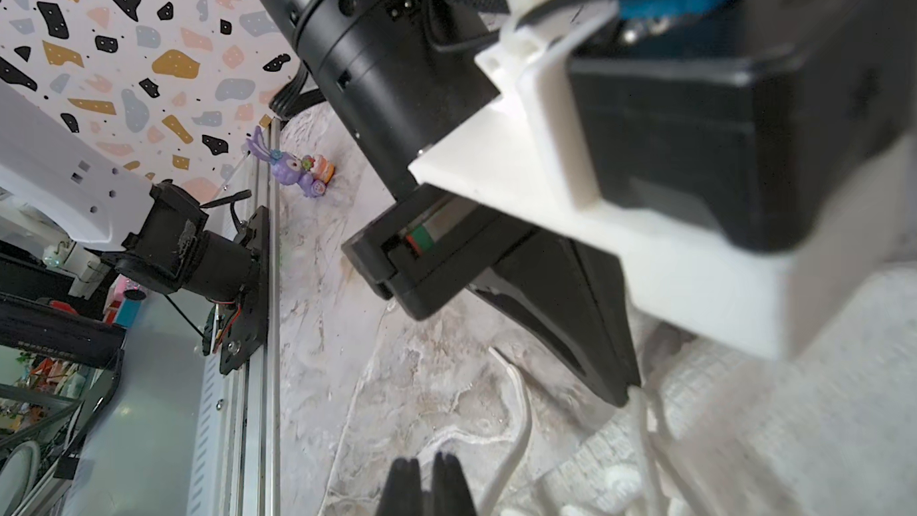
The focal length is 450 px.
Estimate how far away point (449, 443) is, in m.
0.240
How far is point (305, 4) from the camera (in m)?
0.129
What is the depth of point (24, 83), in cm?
62.5
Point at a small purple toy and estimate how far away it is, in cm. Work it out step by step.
Location: (306, 171)
Edges: (247, 144), (328, 183)
Apparent size = √((328 - 247)² + (183 - 144)²) = 90 px
Real size ≈ 8.7 cm
Depth = focal length · real size / apparent size = 450 · 8.7 / 90 = 43.5 cm
